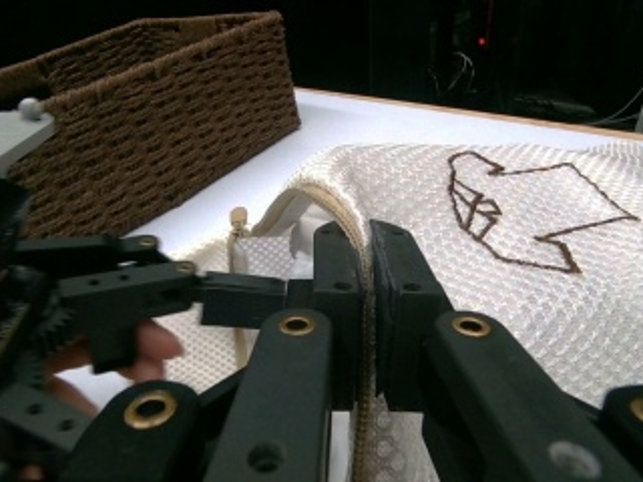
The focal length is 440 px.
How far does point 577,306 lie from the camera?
0.581 ft

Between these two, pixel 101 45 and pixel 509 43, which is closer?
pixel 101 45

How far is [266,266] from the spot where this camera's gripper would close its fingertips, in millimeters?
102

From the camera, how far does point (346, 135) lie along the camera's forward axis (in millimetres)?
468

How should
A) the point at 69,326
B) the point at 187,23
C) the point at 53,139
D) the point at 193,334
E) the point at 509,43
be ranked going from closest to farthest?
the point at 69,326 < the point at 193,334 < the point at 53,139 < the point at 187,23 < the point at 509,43

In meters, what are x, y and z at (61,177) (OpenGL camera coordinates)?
(-0.194, 0.047, -0.323)

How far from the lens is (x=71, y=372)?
0.264m

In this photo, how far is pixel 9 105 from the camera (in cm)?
50.1

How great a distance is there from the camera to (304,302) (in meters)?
0.087

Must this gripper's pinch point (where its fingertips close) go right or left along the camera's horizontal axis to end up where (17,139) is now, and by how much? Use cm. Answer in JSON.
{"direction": "left", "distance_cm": 8.6}

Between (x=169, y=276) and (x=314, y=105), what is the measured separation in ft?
1.398

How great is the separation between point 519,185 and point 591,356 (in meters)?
0.090

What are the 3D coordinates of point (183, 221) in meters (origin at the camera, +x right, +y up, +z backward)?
(-0.119, 0.017, -0.379)

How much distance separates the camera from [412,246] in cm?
9.6

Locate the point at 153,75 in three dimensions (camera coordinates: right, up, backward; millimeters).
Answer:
(-137, 136, -355)

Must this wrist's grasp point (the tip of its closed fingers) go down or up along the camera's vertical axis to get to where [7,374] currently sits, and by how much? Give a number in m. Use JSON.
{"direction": "down", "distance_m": 0.030}

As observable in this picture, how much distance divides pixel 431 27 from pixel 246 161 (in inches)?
53.12

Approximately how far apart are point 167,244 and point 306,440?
0.331 m

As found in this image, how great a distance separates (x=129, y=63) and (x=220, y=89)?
10.34 inches

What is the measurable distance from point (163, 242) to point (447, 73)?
1.642 meters

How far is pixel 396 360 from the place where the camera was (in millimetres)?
81

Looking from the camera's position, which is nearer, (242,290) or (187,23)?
(242,290)

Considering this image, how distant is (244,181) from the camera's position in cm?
41.9

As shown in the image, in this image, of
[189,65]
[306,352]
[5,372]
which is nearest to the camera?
[306,352]

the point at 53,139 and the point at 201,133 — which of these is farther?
the point at 201,133

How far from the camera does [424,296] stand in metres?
0.077

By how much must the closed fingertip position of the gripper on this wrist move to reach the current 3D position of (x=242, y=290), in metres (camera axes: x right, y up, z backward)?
(-0.040, -0.013, -0.062)
